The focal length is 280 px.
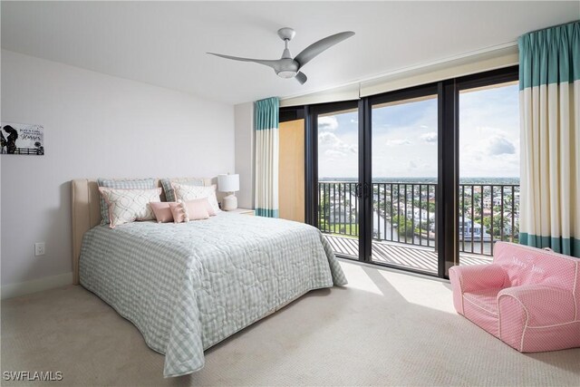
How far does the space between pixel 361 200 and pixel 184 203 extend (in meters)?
2.24

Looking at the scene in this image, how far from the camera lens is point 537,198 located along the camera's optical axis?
8.07 ft

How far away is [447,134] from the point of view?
3.11 meters

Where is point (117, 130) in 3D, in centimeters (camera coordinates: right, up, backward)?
(-210, 76, -337)

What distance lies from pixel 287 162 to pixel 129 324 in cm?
335

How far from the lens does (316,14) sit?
2.11 meters

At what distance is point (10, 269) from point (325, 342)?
307 cm

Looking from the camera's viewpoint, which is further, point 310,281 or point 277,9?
point 310,281

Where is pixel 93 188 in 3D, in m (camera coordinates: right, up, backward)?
(-2.22, 0.05, -3.15)

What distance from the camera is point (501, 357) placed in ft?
5.77

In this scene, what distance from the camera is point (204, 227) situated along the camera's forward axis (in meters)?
2.71

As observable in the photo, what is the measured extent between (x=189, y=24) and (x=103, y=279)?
2377 millimetres

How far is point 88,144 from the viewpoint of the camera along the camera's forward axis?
3.15 m

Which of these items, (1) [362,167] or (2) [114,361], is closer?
(2) [114,361]

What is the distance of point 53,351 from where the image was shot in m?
1.85

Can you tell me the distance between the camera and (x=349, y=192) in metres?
4.95

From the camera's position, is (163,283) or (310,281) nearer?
(163,283)

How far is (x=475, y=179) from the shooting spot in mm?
3787

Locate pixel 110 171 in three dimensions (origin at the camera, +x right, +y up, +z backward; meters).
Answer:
(-2.15, 0.26, -3.32)

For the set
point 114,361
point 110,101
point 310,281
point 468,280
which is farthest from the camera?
point 110,101

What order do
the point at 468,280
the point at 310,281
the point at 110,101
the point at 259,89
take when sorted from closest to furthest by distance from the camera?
1. the point at 468,280
2. the point at 310,281
3. the point at 110,101
4. the point at 259,89

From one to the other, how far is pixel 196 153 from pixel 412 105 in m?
3.25

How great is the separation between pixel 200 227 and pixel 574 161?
3324 mm
